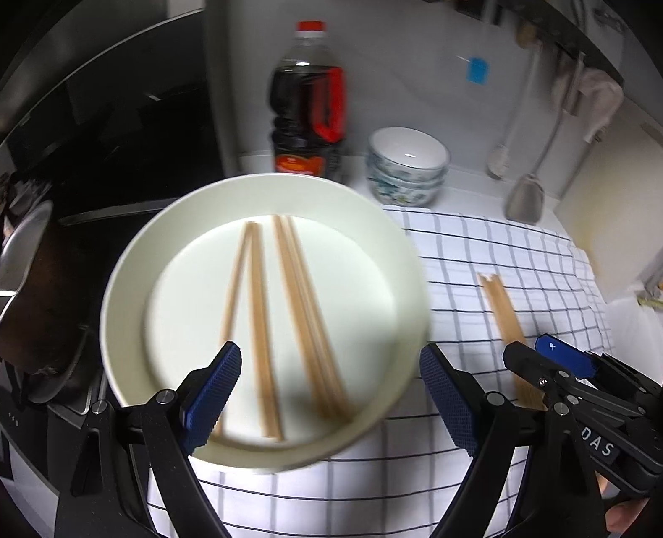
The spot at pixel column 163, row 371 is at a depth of 19 centimetres.
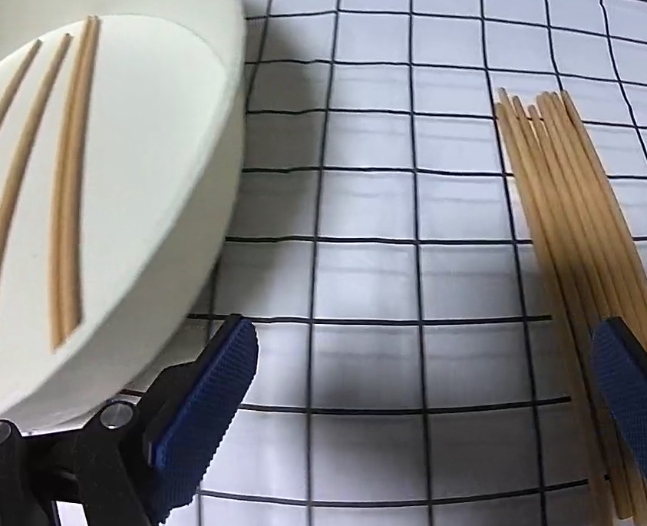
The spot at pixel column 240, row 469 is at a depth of 18 centimetres.
